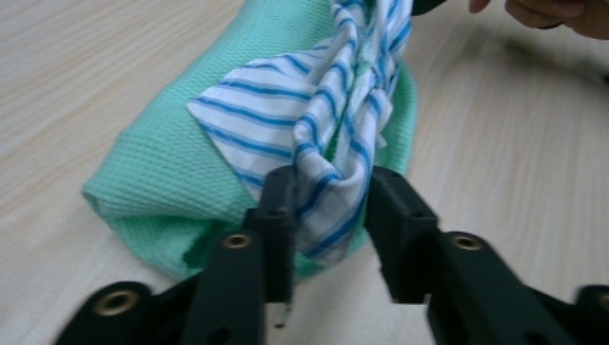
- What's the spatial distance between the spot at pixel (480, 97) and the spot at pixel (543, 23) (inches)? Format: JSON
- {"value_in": 2.5}
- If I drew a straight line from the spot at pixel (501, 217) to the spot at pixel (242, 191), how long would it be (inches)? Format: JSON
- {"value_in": 5.9}
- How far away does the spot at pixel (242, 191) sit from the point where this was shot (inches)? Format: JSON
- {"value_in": 4.0}
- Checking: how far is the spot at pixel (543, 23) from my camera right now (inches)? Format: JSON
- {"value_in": 8.4}
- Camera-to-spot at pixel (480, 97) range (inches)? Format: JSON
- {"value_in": 8.8}
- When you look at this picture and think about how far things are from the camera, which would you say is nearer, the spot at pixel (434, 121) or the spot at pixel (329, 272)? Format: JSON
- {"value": "spot at pixel (329, 272)"}
